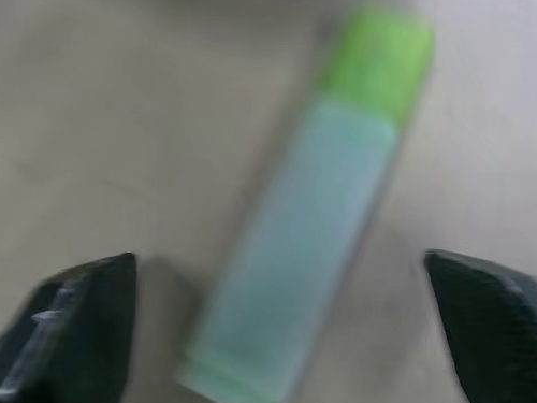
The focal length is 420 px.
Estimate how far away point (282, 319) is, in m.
0.095
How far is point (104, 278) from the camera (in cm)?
7.9
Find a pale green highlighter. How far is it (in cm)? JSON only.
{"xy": [249, 347], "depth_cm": 9.4}
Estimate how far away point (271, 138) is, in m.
0.118
